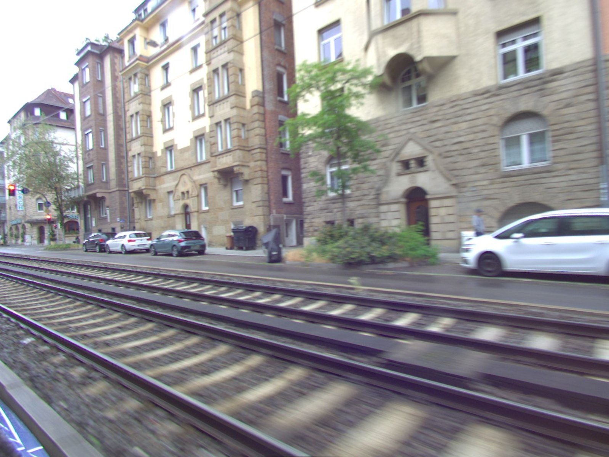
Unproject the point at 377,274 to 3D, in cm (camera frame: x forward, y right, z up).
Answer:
(1178, 227, -138)

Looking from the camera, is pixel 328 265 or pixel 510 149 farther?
pixel 510 149

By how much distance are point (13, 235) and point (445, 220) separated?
70.8 meters

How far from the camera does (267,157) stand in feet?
76.5

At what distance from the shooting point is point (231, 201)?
24.7m

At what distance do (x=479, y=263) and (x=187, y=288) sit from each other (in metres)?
7.88

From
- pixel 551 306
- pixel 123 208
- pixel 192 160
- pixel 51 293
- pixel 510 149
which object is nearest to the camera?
pixel 551 306

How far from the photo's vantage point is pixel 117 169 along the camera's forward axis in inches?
1411

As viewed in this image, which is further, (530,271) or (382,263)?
(382,263)

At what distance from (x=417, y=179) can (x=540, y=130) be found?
182 inches

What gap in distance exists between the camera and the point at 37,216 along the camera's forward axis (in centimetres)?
5407

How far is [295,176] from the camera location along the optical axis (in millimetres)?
25188

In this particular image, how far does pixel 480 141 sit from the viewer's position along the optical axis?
47.6 ft

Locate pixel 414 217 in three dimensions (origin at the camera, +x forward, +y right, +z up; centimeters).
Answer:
(1689, 489, 48)

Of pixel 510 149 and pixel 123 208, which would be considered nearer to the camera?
pixel 510 149

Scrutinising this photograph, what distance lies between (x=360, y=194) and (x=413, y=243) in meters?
5.77

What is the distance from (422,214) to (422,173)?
328cm

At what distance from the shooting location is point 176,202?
28895mm

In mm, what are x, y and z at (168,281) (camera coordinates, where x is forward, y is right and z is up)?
(11721, -4183, -1581)

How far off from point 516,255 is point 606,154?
5.69 meters

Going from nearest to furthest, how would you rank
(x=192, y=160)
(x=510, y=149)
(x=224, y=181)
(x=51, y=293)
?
(x=51, y=293) → (x=510, y=149) → (x=224, y=181) → (x=192, y=160)

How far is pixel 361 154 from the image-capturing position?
14780mm

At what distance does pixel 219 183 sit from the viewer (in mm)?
24710
